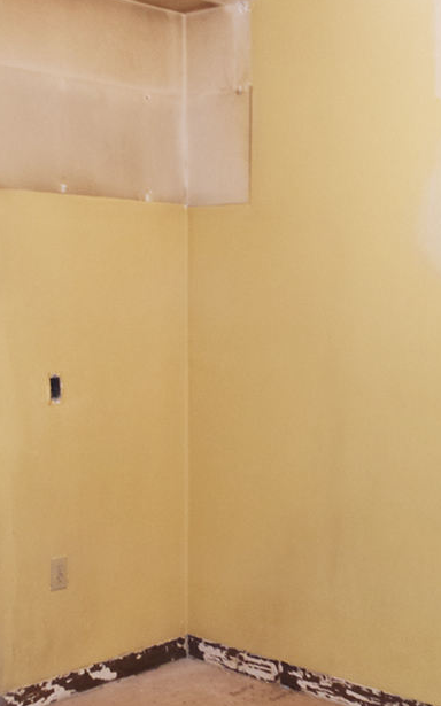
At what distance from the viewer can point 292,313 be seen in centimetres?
371

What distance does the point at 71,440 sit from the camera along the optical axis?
364 cm

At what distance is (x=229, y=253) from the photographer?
3902mm

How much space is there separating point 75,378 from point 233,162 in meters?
1.03

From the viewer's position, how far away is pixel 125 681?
381 cm

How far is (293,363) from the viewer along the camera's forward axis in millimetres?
3714

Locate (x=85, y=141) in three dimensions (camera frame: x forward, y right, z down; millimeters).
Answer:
(3684, -490, -765)

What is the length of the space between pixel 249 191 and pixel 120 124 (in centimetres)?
55

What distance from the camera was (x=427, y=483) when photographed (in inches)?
131

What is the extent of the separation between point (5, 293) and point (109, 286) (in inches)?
18.3

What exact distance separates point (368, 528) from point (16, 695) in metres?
1.36

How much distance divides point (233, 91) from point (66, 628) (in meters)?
2.11

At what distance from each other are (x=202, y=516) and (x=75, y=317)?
38.9 inches

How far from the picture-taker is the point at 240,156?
3.86 metres

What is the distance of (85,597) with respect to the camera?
370 centimetres

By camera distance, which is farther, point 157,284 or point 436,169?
point 157,284

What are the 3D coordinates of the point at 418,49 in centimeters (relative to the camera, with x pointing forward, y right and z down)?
(332, 64, -98)

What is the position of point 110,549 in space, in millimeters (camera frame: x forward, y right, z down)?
(3789, -416, 745)

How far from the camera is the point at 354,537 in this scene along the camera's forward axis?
3539 mm

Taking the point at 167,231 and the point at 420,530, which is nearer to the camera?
the point at 420,530
